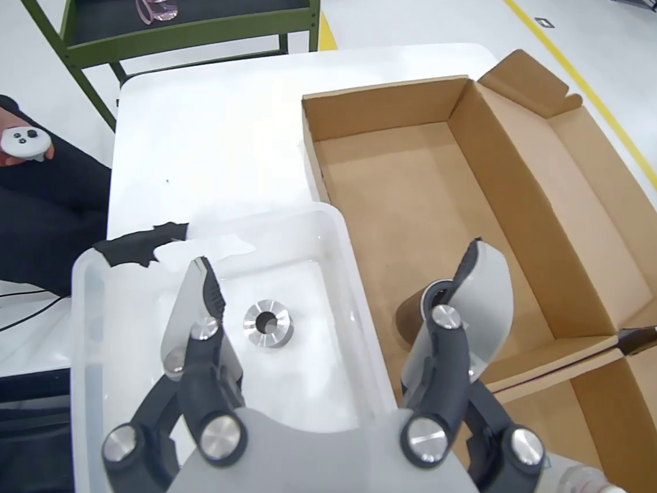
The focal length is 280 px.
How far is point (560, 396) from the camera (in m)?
0.257
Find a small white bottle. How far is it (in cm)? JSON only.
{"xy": [572, 491], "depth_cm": 15.0}
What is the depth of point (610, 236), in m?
0.324
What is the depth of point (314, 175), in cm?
30.3
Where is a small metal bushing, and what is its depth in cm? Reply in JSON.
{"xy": [267, 322], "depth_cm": 23.4}
